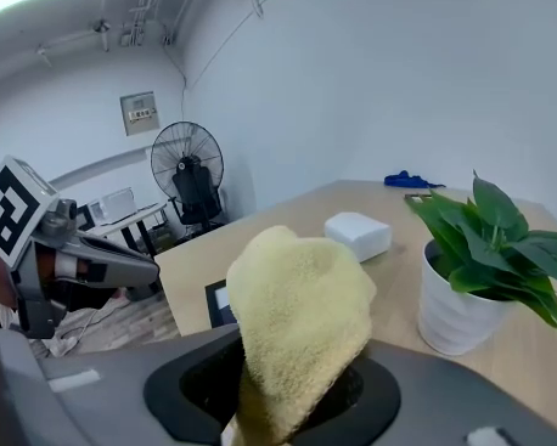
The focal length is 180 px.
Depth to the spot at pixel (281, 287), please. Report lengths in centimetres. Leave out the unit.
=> 7.9
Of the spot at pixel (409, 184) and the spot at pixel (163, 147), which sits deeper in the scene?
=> spot at pixel (163, 147)
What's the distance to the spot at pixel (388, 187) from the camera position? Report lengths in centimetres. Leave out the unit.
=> 74.8
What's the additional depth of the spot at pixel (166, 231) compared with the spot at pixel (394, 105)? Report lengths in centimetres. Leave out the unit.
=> 163.8
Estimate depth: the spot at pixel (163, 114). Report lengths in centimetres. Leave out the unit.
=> 221.7
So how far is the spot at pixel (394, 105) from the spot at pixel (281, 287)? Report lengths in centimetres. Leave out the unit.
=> 99.8
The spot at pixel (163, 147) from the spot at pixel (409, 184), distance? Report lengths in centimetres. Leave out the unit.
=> 196.8
